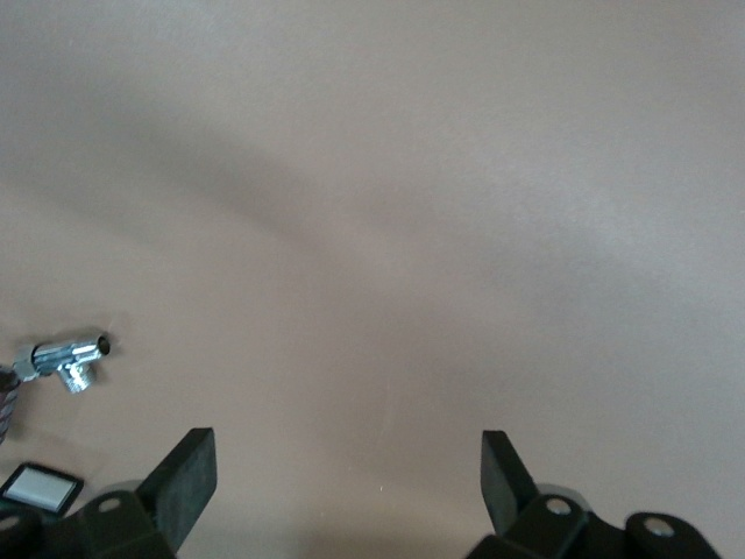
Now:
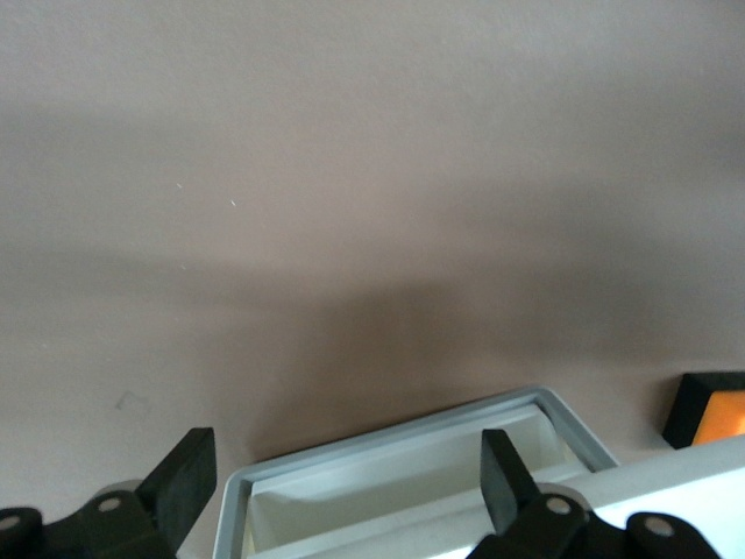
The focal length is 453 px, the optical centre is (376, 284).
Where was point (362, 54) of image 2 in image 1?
[518, 433]
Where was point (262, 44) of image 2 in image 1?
[455, 411]
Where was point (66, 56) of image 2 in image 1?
[319, 380]
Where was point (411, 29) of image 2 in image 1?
[558, 429]
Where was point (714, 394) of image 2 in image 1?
out of view
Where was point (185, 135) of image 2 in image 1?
[371, 443]
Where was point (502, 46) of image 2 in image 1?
[612, 454]
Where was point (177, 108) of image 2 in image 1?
[375, 428]
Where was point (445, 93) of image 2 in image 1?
[560, 468]
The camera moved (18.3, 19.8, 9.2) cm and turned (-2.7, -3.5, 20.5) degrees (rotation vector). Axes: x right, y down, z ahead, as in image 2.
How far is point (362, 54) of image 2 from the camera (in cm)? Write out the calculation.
Same point in image 1: (518, 433)
Lens distortion: small
Corrected for the turn = (518, 433) rotated by (2.7, 3.5, -20.5) degrees = (587, 349)
Parallax in y = 349 − 54 = 295 px
Pixels from centre = 349 − 284 = 65 px
Depth = (focal length × move down − pixels from centre × move ahead) ÷ parallax = (453 × 19.8 − 65 × 9.2) ÷ 295 = (8969.4 − 598) ÷ 295 = 8371.4 ÷ 295 = 28.4 cm
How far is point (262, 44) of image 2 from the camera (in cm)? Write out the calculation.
Same point in image 1: (455, 411)
Lens distortion: small
Corrected for the turn = (455, 411) rotated by (2.7, 3.5, -20.5) degrees = (518, 350)
Parallax in y = 350 − 44 = 306 px
Pixels from centre = 350 − 284 = 66 px
Depth = (focal length × move down − pixels from centre × move ahead) ÷ parallax = (453 × 19.8 − 66 × 9.2) ÷ 306 = (8969.4 − 607.2) ÷ 306 = 8362.2 ÷ 306 = 27.3 cm
